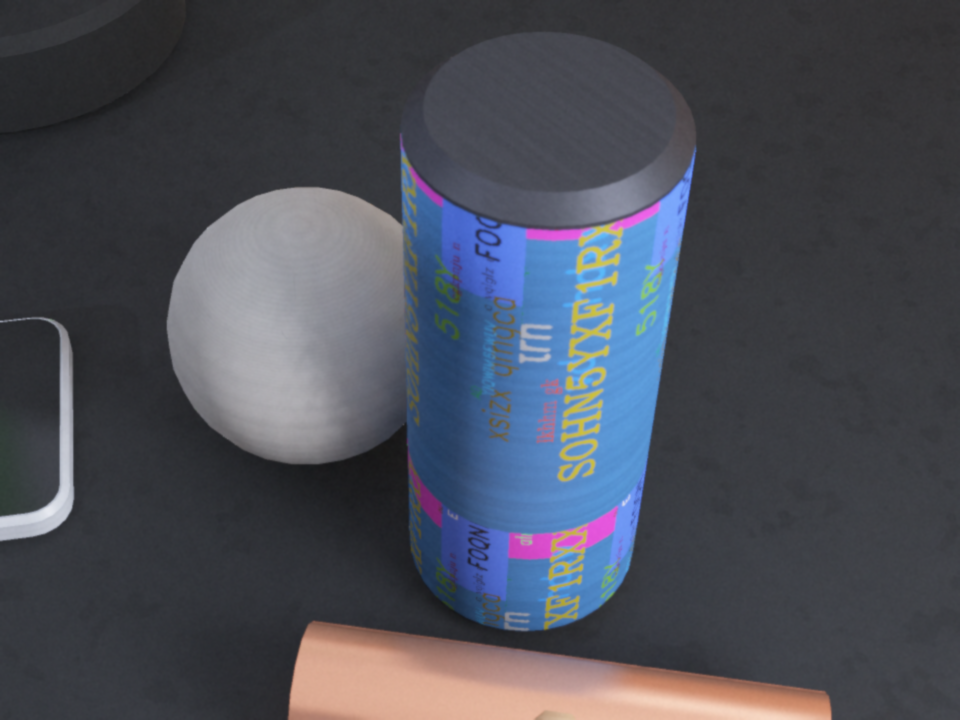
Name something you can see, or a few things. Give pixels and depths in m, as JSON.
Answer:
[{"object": "ball", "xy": [295, 326], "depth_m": 0.347}]

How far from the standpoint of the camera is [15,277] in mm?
436

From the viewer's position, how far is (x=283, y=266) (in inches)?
13.76

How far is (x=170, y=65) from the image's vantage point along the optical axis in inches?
19.75

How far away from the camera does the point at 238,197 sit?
46.0cm

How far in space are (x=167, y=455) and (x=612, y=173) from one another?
0.565 ft

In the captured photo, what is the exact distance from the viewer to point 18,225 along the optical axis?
1.478ft

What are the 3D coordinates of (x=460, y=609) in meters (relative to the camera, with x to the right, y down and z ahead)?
(-0.004, 0.057, 0.358)

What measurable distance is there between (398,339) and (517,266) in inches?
3.51

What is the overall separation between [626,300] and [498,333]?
0.024 meters

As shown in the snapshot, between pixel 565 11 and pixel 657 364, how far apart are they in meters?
0.243

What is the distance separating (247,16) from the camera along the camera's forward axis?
1.706ft

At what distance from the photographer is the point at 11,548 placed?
37.5cm

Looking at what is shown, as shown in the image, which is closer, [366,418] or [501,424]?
[501,424]

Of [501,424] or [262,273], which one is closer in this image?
[501,424]

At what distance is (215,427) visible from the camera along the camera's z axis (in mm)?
371

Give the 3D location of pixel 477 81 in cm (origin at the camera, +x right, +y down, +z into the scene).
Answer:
(0.0, -5.0, 28.4)

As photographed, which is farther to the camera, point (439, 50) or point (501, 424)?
point (439, 50)
